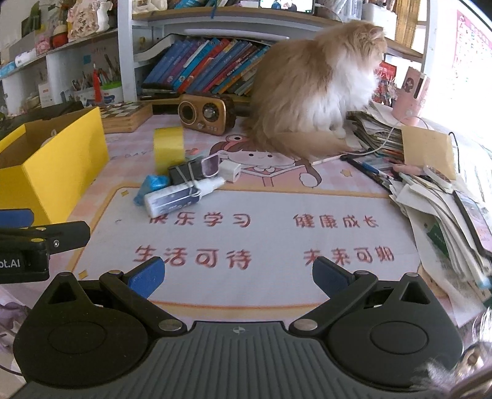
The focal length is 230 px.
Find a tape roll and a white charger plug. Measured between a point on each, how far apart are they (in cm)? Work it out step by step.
Tape roll: at (168, 147), depth ≈ 29.4 cm
White charger plug: at (231, 172), depth ≈ 35.3 cm
Gap in the image plane ≈ 8.7 cm
Depth gap = 35.3 − 29.4 = 5.9 cm
Straight-line distance = √(gap in the image plane² + depth gap²) = √(8.7² + 5.9²) = 10.5 cm
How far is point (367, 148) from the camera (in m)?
0.501
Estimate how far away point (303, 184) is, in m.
0.369
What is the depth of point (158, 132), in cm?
30.0
